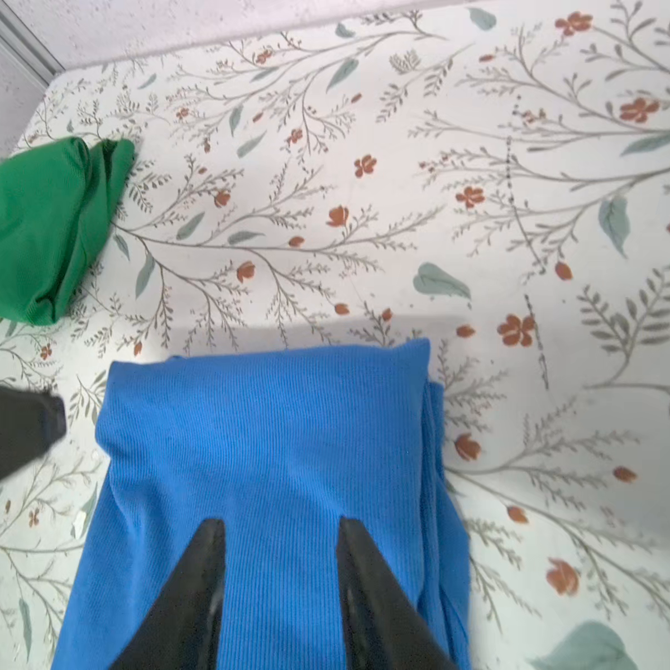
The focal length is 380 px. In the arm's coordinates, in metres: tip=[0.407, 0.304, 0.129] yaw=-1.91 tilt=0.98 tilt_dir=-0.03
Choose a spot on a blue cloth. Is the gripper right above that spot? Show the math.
Blue cloth: pixel (279, 443)
Going straight down, the gripper lands at: (370, 526)
Error right in the image ≈ -0.033 m
Error up in the image ≈ 0.035 m
Image right, in the arm's axes = (cos(yaw), sin(yaw)) = (cos(-1.91), sin(-1.91)) = (-0.333, -0.943)
Image up, in the arm's axes = (-sin(yaw), cos(yaw)) = (0.943, -0.333)
Move = error right × image right + error up × image up = -0.033 × (-0.333, -0.943) + 0.035 × (0.943, -0.333) = (0.044, 0.019) m
Target = tip + move = (0.407, 0.304) + (0.044, 0.019) = (0.451, 0.323) m
Length of the move = √(0.044² + 0.019²) = 0.048 m
Lined up (within 0.02 m)? 0.048 ≥ 0.02, so no
